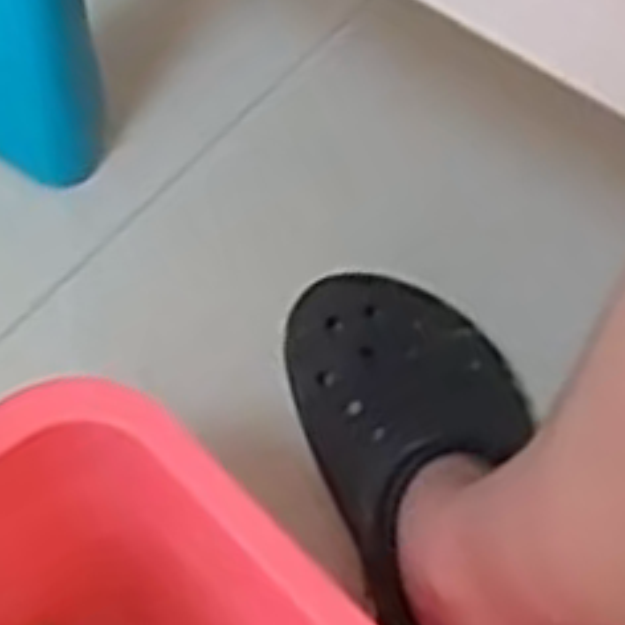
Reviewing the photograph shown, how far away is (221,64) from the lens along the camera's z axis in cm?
94.2

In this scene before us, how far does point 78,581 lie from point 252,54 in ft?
1.089

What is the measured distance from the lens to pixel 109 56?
0.935 m

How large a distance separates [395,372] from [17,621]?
0.225 meters

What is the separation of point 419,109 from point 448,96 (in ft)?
0.061

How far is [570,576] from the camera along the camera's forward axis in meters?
0.596

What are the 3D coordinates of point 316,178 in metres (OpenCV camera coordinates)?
(0.002, -0.079, 0.946)

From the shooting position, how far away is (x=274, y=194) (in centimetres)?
94.5

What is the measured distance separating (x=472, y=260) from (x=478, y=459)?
21.5cm

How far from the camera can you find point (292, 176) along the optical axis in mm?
947

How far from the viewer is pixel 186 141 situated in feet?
3.089

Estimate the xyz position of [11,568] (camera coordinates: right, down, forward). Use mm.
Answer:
(-146, 124, 784)

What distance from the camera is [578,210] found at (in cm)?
93.8

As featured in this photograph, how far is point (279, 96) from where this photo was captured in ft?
3.094

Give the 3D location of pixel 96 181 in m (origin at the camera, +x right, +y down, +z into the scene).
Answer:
(-0.127, -0.077, 0.940)

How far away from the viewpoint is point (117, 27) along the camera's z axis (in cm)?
93.5

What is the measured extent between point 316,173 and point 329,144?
19 millimetres

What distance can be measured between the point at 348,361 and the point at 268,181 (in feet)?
0.508
